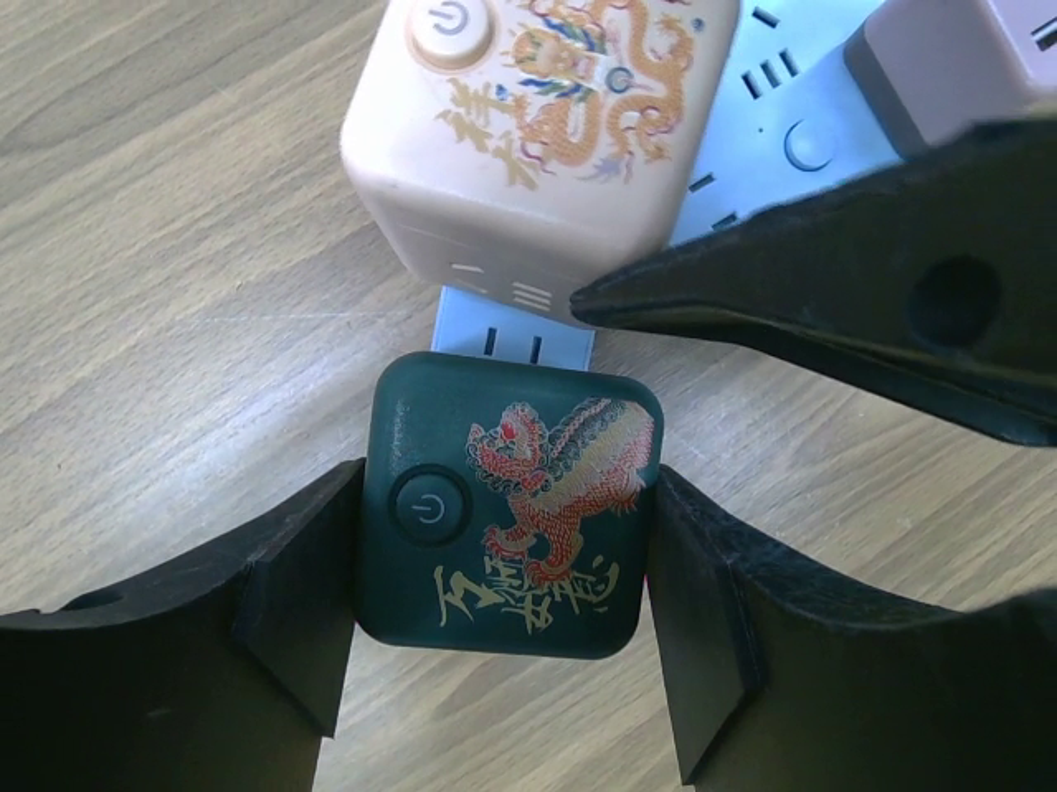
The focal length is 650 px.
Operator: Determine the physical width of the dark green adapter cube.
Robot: About 55 mm.
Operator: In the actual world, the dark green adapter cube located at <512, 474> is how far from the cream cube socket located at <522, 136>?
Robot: About 58 mm.
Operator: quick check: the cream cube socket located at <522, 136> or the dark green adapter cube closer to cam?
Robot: The cream cube socket.
